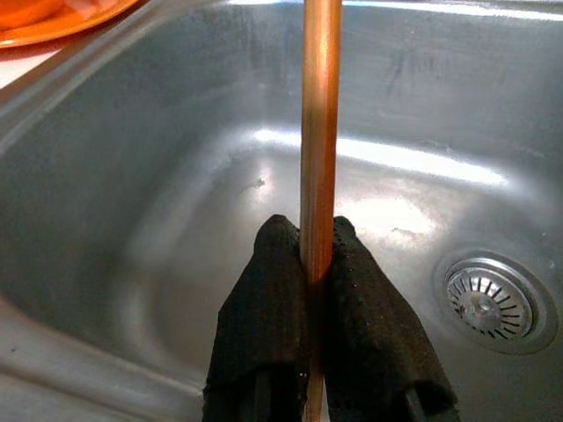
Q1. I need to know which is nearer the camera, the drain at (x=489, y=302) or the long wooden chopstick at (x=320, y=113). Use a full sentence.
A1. Of the long wooden chopstick at (x=320, y=113) and the drain at (x=489, y=302), the one nearer the lens is the long wooden chopstick.

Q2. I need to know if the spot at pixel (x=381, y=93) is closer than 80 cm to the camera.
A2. yes

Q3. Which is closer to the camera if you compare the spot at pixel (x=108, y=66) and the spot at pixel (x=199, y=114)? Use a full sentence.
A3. Of the spot at pixel (x=108, y=66) and the spot at pixel (x=199, y=114), the lower depth value goes to the spot at pixel (x=108, y=66).

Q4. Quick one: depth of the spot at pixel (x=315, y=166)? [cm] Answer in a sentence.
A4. The distance between the camera and the spot at pixel (x=315, y=166) comes out to 7.1 cm.

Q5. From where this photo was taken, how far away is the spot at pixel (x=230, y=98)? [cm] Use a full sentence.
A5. The range from the camera to the spot at pixel (x=230, y=98) is 42.6 cm.

